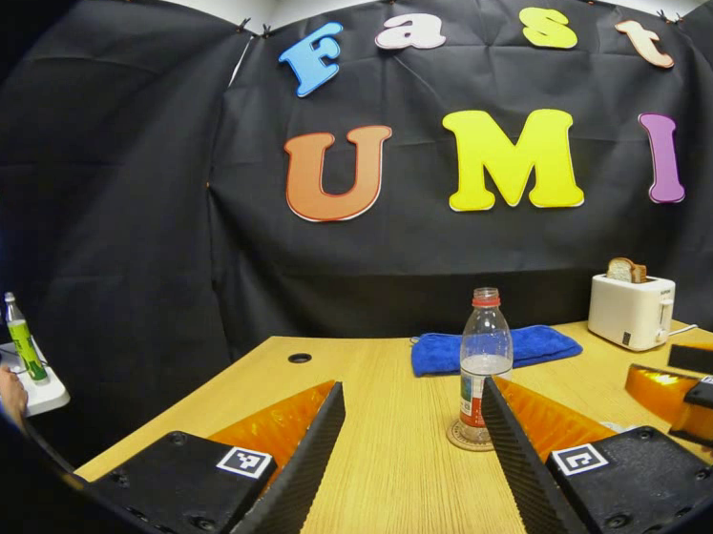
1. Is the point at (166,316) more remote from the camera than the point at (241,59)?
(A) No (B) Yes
(A) No
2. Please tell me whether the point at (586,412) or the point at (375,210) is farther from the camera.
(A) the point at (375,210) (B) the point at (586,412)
(A) the point at (375,210)
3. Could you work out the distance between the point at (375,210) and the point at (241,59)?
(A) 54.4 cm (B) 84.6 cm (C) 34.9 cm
(B) 84.6 cm
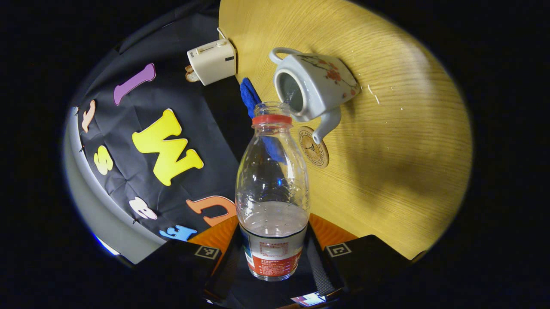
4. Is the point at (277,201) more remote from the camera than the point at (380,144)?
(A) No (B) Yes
(A) No
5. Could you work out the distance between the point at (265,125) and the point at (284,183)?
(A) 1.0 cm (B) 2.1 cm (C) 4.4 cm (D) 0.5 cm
(C) 4.4 cm
